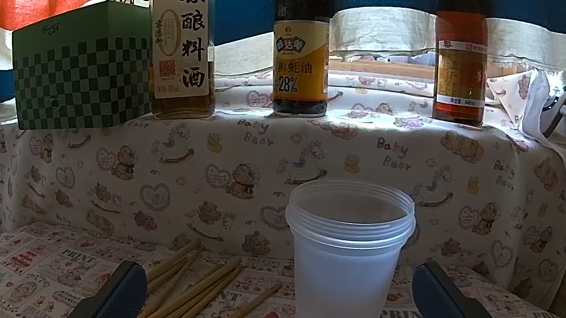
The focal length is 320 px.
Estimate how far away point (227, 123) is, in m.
0.30
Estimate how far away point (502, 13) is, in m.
0.25
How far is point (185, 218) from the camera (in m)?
0.33
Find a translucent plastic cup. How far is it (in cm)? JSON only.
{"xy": [348, 257], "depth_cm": 19.8}
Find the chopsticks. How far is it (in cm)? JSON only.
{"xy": [187, 314], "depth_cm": 24.1}
